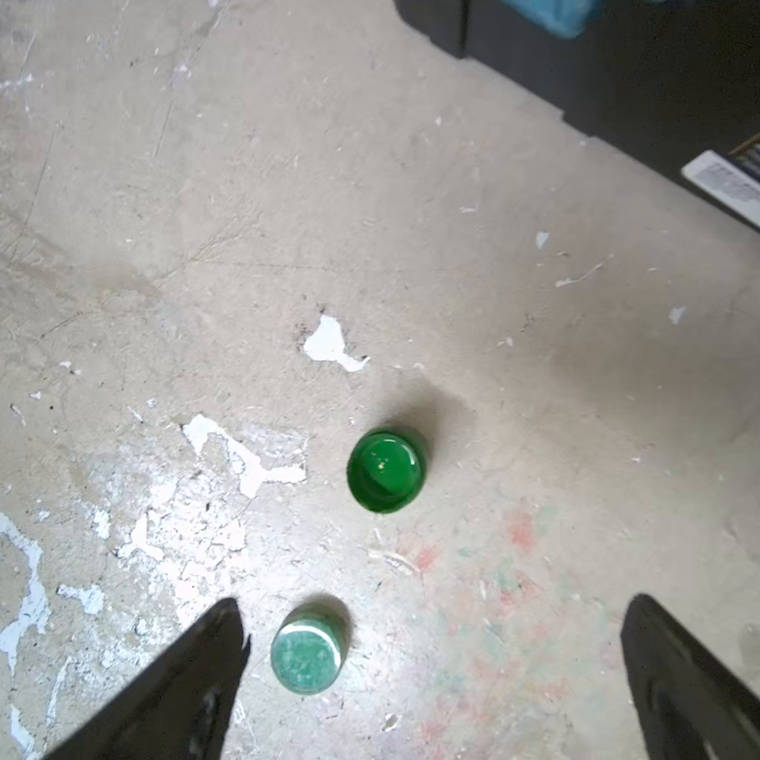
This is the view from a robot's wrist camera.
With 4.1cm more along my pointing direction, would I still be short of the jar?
Yep
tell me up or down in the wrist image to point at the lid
down
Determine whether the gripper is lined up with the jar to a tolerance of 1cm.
Nope
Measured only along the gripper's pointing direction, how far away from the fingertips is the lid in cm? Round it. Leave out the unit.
6
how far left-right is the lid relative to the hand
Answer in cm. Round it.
left: 6
